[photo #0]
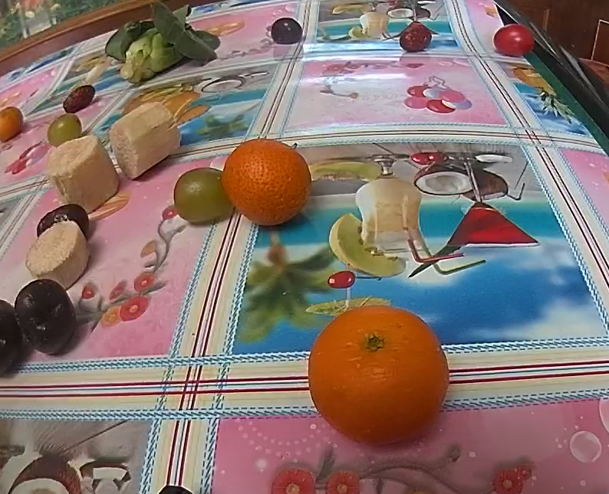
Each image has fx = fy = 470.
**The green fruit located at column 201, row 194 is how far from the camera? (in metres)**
0.190 meters

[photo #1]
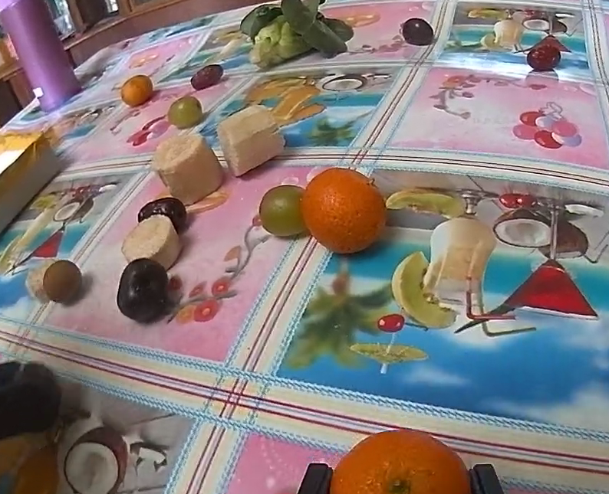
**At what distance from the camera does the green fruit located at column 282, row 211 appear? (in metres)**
0.205 meters

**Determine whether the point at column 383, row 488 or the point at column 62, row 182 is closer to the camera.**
the point at column 383, row 488

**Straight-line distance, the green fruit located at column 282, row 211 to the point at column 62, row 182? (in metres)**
0.240 meters

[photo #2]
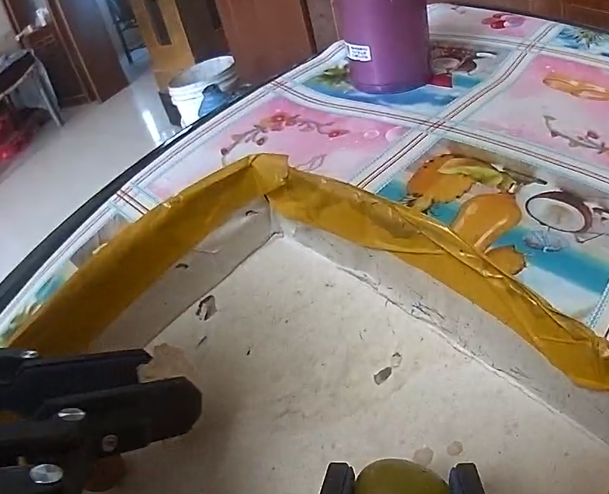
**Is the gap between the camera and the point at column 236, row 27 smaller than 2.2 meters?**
yes

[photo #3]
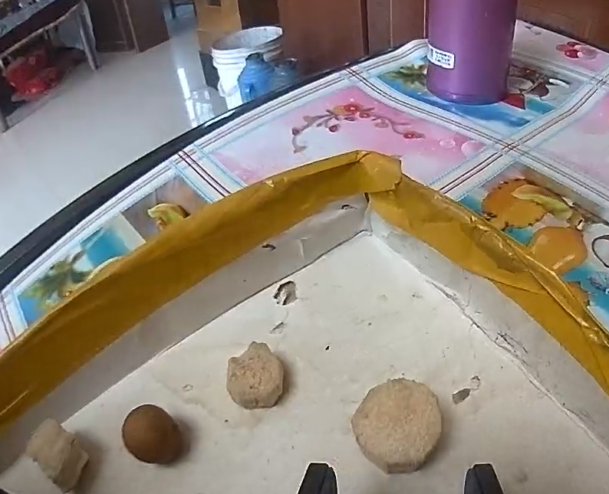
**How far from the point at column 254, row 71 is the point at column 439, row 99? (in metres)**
1.382 meters

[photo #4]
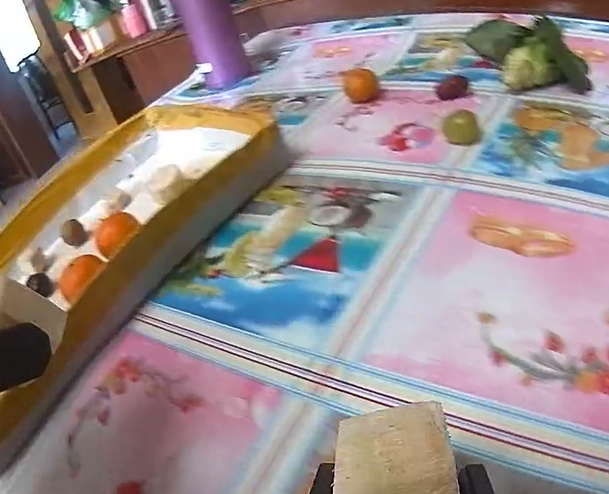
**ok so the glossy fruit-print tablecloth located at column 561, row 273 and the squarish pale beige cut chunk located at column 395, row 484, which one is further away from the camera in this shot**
the glossy fruit-print tablecloth

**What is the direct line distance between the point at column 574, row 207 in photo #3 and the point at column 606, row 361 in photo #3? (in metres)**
0.131 meters

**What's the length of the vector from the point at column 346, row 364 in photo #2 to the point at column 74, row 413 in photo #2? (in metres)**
0.096 meters

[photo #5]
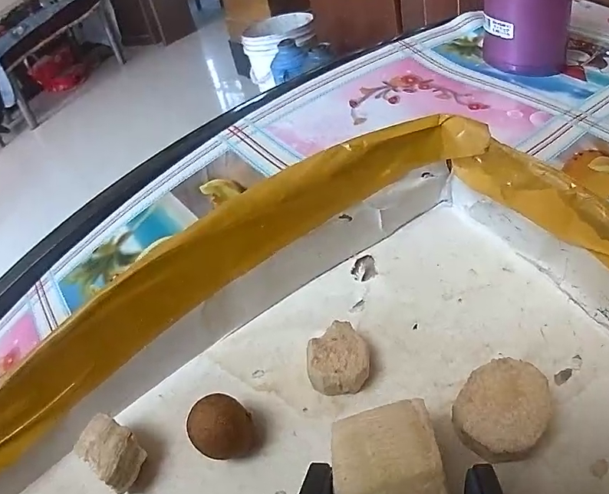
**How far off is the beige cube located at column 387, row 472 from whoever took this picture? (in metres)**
0.098 meters

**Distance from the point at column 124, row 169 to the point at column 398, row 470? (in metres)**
2.159 meters

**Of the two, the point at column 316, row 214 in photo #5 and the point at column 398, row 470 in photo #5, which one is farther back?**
the point at column 316, row 214 in photo #5

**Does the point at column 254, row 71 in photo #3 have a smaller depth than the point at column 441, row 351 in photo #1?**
no

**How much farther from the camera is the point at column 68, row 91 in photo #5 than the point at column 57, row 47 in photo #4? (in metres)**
1.325 meters

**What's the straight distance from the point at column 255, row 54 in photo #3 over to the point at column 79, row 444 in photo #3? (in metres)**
1.652 meters

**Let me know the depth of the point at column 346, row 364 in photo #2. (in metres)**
0.165 meters

